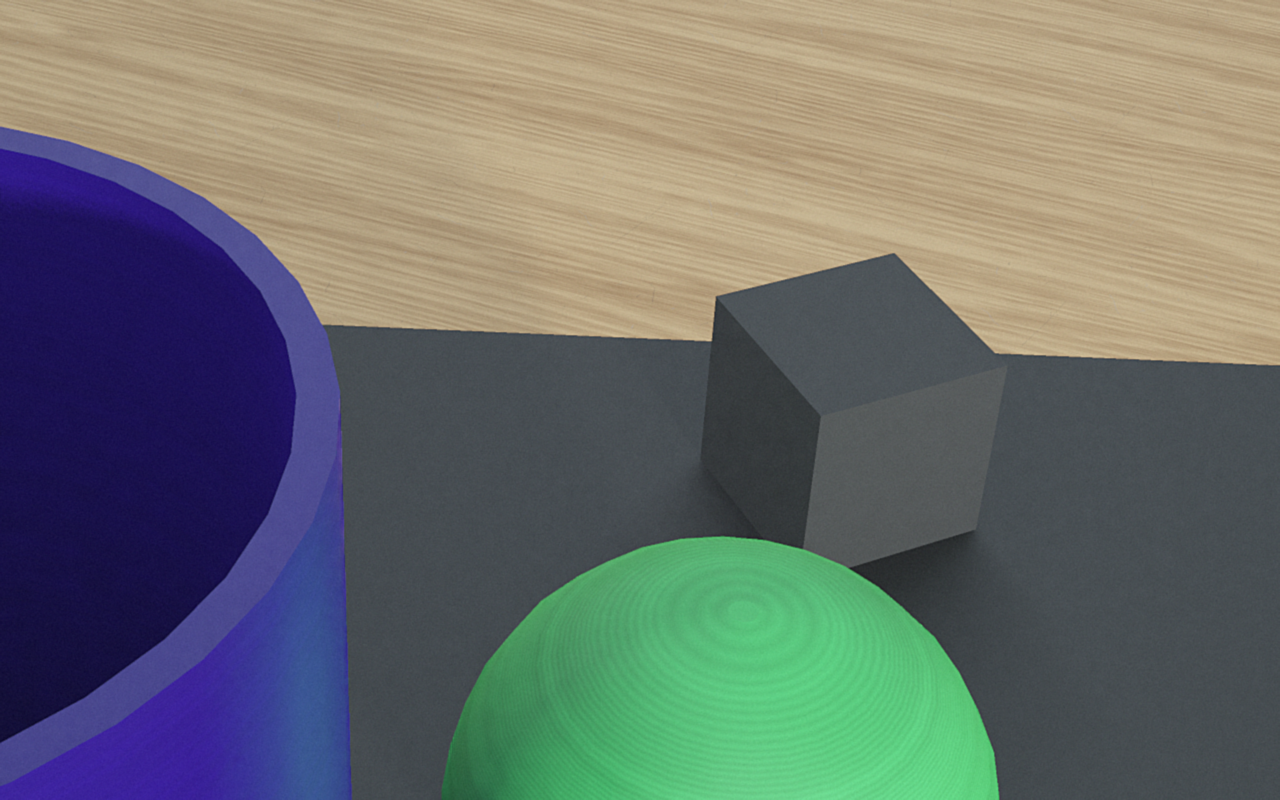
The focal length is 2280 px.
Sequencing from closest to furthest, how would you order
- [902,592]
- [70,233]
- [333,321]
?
[70,233] → [902,592] → [333,321]

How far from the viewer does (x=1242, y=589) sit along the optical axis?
308 millimetres

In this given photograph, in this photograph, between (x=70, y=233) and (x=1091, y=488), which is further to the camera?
(x=1091, y=488)

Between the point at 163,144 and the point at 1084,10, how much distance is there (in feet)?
1.584

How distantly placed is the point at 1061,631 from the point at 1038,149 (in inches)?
31.55

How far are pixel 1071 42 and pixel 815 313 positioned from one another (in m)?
0.896

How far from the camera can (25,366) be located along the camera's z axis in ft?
0.639

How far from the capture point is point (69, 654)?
0.706ft

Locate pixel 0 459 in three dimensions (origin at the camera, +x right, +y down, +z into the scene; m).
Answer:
(-0.057, 0.005, 0.202)

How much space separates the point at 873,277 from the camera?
12.28 inches

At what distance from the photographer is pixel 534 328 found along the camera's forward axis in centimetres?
93.8

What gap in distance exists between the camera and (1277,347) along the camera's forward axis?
0.958 m

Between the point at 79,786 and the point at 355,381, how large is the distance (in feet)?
0.662

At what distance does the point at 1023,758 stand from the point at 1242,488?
67mm

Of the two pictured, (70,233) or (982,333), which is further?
(982,333)

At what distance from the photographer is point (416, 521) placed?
1.015 ft

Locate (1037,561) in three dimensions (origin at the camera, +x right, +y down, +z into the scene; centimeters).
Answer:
(5.4, 2.2, 31.0)

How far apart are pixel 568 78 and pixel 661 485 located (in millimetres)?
803

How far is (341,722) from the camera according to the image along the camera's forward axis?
0.168m

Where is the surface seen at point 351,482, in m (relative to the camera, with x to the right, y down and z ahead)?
(-0.040, 0.011, 0.315)

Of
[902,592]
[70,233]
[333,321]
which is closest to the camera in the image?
[70,233]

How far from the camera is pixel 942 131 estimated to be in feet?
3.555
